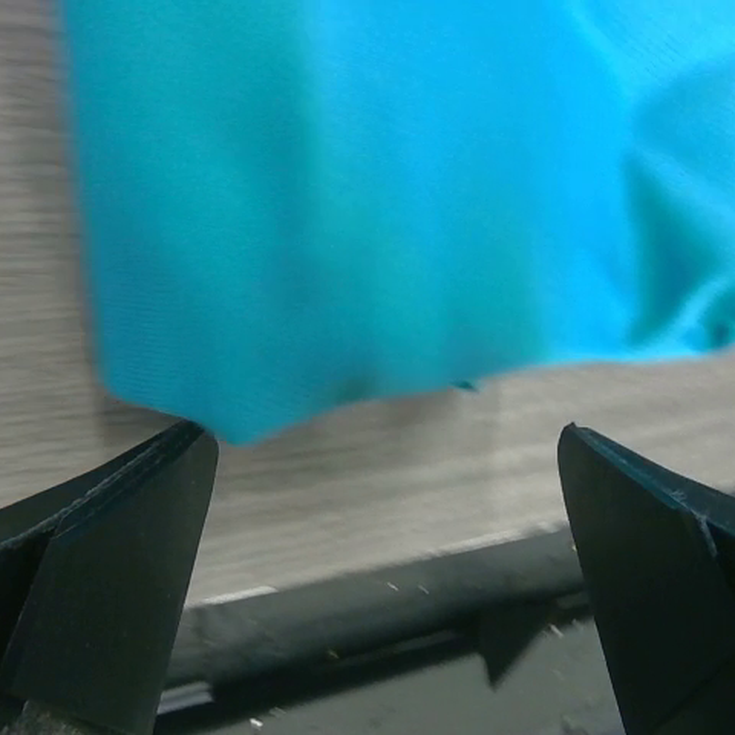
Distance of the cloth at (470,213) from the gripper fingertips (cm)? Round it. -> 6 cm
